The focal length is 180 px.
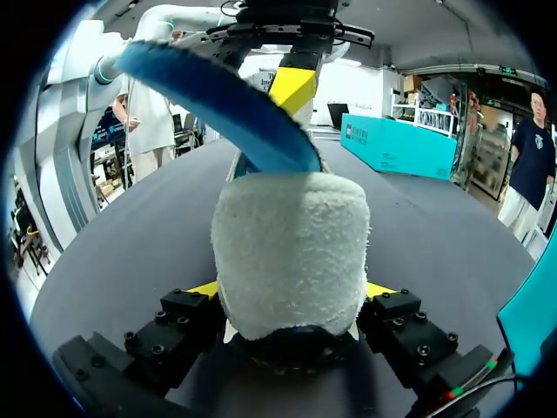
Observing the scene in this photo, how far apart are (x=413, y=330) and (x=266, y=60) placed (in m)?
4.89

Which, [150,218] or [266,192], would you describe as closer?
[266,192]

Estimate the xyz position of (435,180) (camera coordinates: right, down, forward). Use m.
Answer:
(0.428, -0.100, 0.417)

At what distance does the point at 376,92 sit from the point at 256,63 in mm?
3055

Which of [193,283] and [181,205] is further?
[181,205]

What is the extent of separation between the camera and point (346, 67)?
3296mm

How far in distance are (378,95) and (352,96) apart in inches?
28.49

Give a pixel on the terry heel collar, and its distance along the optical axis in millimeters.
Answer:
(291,252), 55 millimeters

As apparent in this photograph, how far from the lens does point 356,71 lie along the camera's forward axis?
10.918ft

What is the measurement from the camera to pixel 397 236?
205 mm

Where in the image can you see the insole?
(222, 104)

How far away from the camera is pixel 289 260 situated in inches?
2.18

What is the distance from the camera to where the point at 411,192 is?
0.33 meters

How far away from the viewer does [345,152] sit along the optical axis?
1.949 feet

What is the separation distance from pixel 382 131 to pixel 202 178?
1.448 feet

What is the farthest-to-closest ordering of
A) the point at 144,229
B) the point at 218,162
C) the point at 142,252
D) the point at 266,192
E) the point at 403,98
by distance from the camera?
the point at 403,98 > the point at 218,162 > the point at 144,229 > the point at 142,252 > the point at 266,192

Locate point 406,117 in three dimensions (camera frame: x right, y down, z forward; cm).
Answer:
(283.4, -242.1, 344.0)

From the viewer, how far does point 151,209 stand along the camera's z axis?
253 millimetres

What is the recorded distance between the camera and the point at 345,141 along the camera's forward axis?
66.2 centimetres
